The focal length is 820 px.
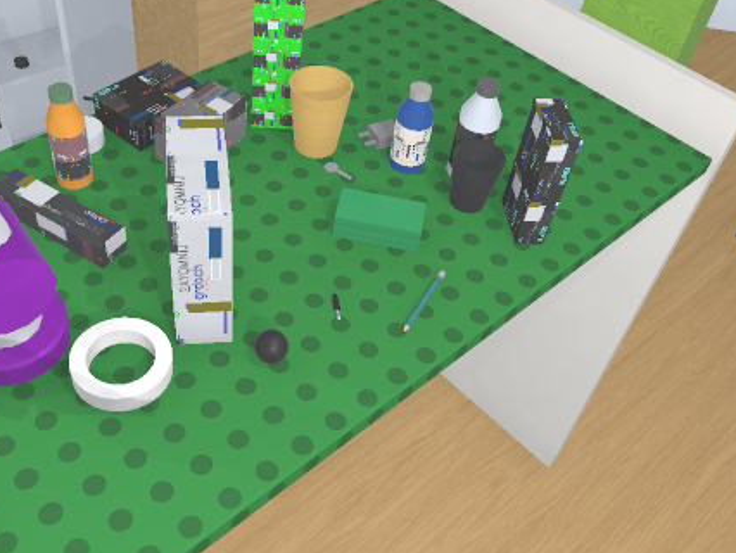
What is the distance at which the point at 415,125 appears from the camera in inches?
45.07

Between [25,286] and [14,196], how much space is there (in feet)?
0.880

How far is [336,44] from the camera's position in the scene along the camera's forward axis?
4.680ft

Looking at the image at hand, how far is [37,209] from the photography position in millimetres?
1014

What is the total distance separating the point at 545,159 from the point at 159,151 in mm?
527

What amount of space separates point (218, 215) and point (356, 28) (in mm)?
773

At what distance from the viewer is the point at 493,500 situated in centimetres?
191.8

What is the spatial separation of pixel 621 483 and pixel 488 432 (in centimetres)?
32.3

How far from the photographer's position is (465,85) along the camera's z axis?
138.4cm

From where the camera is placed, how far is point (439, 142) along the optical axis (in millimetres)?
1270

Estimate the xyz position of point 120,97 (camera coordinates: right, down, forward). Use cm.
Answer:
(-36.0, -26.0, 117.4)

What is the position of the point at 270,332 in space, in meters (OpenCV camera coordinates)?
(-0.111, 0.063, 0.929)

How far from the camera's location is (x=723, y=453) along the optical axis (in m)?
2.089

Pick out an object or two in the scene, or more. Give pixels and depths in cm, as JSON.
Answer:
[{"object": "box", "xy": [61, 218], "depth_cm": 100.9}]

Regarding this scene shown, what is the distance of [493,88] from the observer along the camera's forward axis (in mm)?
1112
